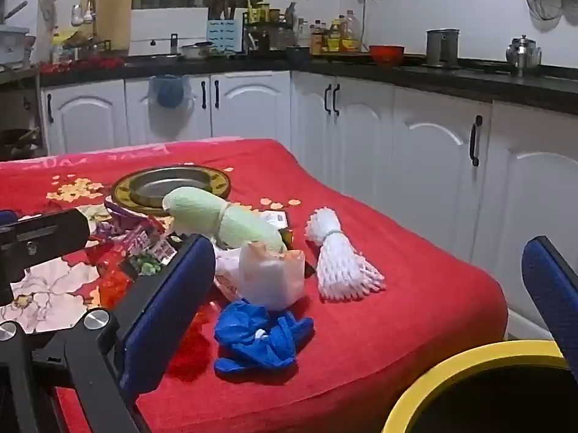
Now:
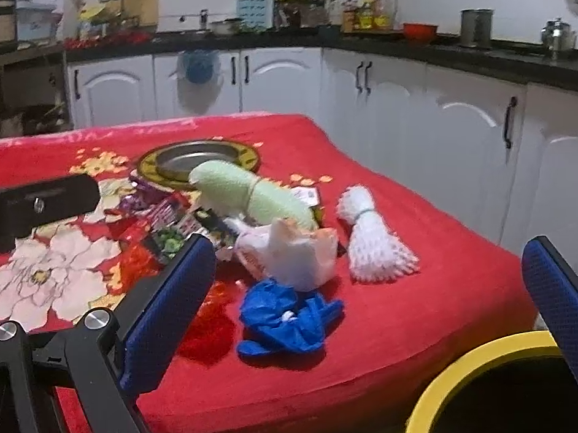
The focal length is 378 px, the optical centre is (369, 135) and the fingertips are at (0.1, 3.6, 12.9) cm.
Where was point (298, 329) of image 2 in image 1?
[271, 346]
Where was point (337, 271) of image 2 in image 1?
[306, 291]
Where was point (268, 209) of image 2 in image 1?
[238, 233]
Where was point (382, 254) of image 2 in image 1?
[349, 273]
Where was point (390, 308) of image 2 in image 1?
[359, 325]
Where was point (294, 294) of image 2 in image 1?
[265, 313]
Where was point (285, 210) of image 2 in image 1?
[254, 234]
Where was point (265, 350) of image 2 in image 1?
[241, 366]
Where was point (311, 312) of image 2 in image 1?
[282, 329]
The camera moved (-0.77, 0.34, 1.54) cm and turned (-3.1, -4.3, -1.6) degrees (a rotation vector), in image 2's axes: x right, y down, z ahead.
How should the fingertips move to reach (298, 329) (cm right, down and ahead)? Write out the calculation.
Match in image 1: (271, 346)
Lens distortion: too large to triangulate
Estimated depth ~ 23.8 cm
Right of the camera ~ -5.0 cm
Down from the camera ~ 13.7 cm
Offset = (right, down, depth) - fingertips = (-5.0, 13.7, 23.8) - (0.1, 3.6, 12.9) = (-5.1, 10.1, 10.9) cm
Would the fingertips close on that exact spot? no
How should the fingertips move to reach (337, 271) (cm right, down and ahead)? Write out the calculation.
Match in image 1: (306, 291)
Lens distortion: too large to triangulate
Estimated depth ~ 33.4 cm
Right of the camera ~ -2.9 cm
Down from the camera ~ 12.7 cm
Offset = (right, down, depth) - fingertips = (-2.9, 12.7, 33.4) - (0.1, 3.6, 12.9) = (-3.0, 9.1, 20.5) cm
Would the fingertips close on that exact spot? no
